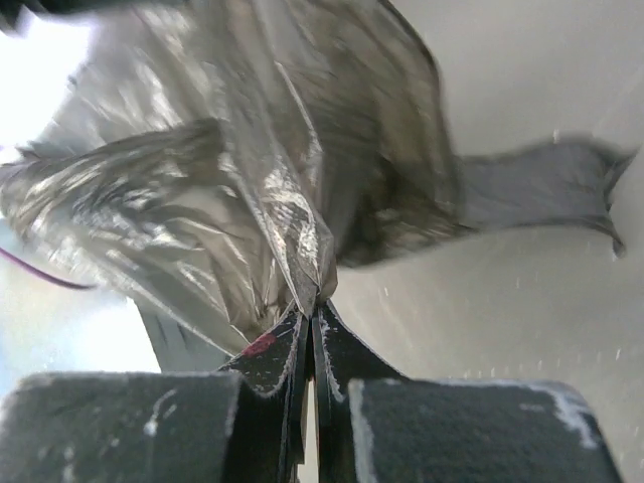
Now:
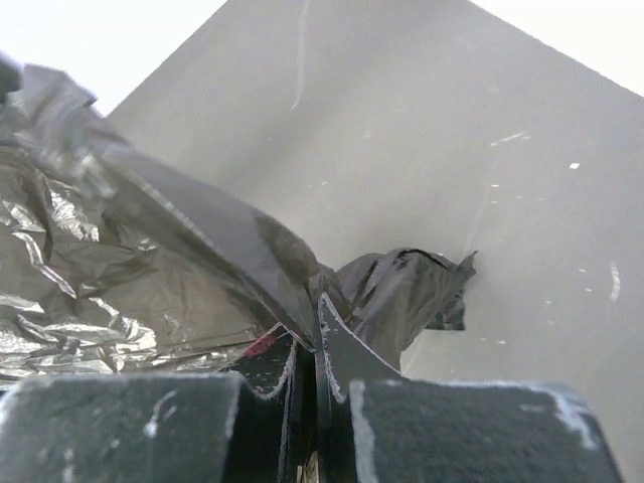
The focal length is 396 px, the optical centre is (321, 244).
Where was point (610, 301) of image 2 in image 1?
out of view
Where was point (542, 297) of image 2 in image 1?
out of view
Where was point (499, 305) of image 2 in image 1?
[624, 209]
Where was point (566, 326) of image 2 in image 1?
out of view
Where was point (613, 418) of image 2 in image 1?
out of view
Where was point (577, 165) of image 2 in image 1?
out of view
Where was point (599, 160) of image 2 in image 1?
out of view
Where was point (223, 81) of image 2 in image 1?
out of view
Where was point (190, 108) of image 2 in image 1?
out of view
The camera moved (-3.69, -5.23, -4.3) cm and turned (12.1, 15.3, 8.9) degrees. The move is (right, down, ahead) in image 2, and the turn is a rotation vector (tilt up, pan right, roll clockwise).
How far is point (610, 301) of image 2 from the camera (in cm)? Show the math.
Same point in image 1: out of view, so can't triangulate
Estimated depth ~ 40.7 cm
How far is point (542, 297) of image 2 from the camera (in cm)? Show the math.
Same point in image 1: out of view, so can't triangulate
Estimated depth ~ 42.1 cm
